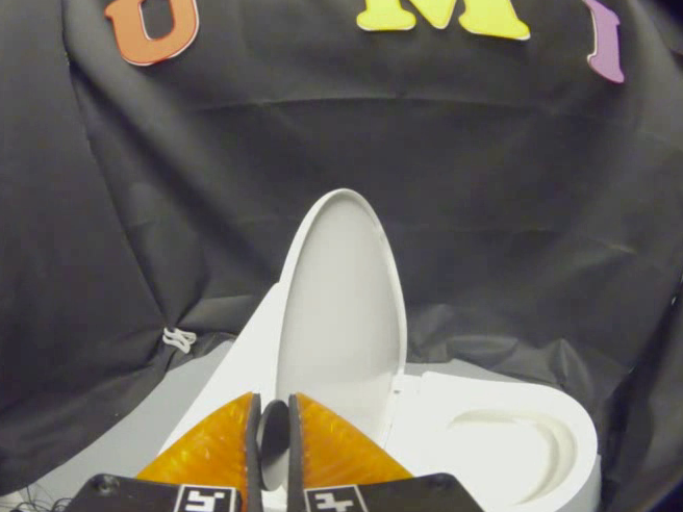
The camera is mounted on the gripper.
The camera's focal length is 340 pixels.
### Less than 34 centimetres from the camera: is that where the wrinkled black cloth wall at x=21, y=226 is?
No

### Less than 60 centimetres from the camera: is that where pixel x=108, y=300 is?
No

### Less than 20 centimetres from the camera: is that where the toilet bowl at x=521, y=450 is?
No

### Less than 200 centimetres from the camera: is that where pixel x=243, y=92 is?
Yes

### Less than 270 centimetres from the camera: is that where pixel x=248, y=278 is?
Yes

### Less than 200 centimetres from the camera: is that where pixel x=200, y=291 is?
Yes

